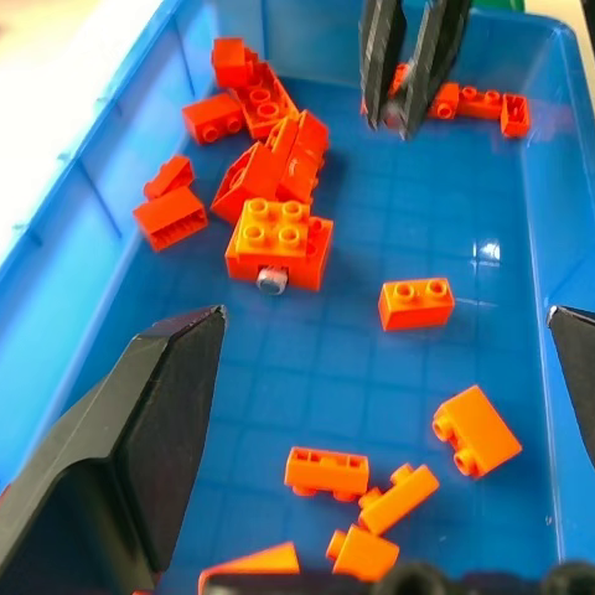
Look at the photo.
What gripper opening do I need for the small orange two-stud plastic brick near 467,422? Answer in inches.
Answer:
I'd say 0.8 inches.
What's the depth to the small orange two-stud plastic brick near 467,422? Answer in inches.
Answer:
About 7.4 inches from the camera.
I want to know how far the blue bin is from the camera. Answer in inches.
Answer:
It's about 10.7 inches away.
